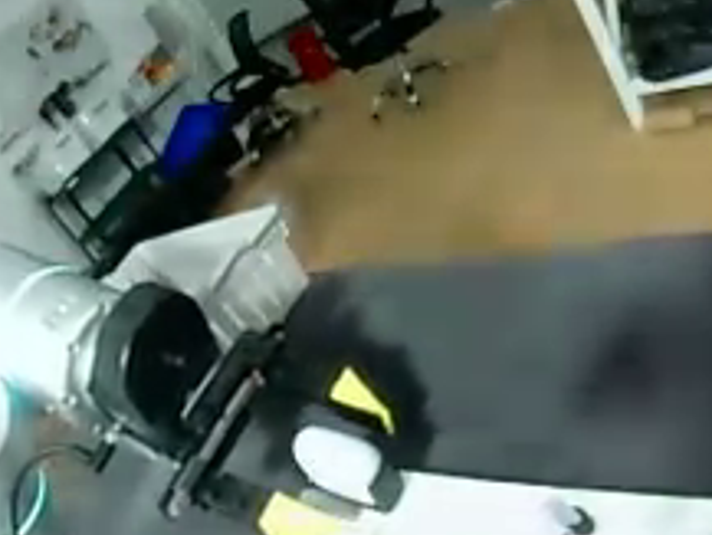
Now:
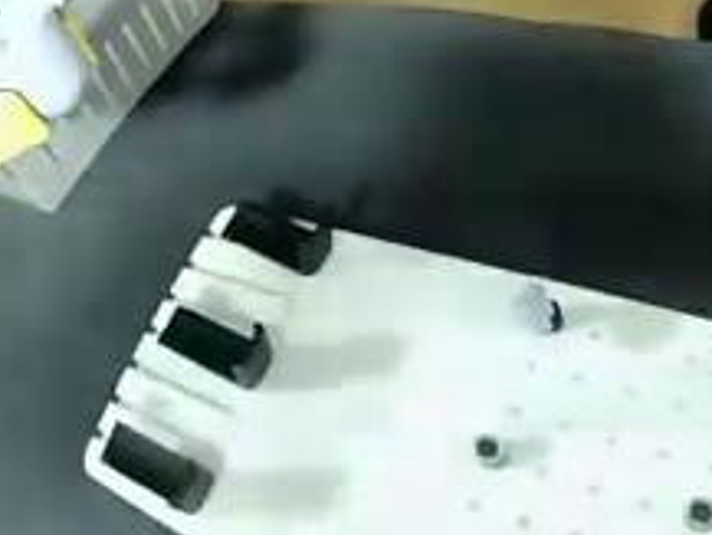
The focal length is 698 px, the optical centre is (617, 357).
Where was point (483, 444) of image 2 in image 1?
out of view
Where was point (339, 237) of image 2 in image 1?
[408, 477]
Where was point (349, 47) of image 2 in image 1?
[407, 311]
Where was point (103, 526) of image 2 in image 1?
out of view
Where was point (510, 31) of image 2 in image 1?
[545, 263]
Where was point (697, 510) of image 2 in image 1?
out of view
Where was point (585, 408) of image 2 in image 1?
out of view
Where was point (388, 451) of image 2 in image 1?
out of view
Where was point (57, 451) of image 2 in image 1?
out of view
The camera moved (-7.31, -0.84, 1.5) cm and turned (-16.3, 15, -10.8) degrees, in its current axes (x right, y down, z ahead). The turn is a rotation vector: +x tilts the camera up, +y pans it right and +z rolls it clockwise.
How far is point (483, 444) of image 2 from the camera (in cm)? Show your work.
Same point in image 1: out of view, so can't triangulate
Depth ≈ 25.2 cm
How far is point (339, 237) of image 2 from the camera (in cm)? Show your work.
Same point in image 1: (408, 477)
Lens distortion: too large to triangulate
Depth ≈ 31.1 cm
